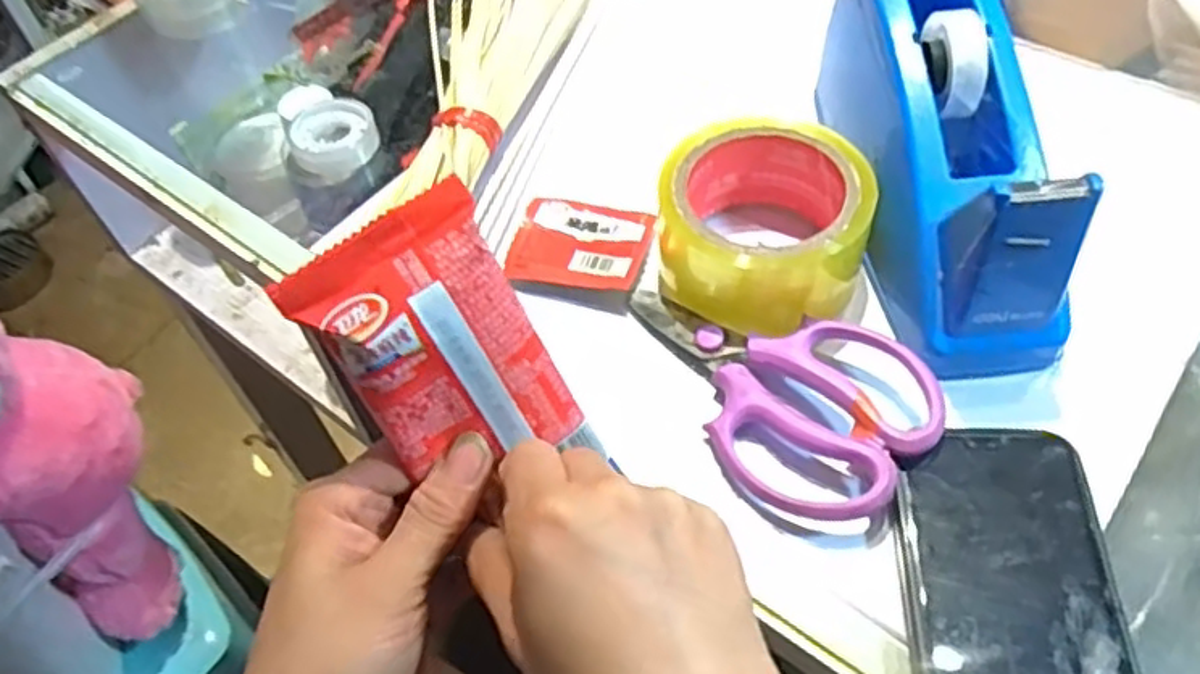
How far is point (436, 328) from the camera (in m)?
0.27
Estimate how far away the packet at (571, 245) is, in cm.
47.4
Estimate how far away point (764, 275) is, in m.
0.42
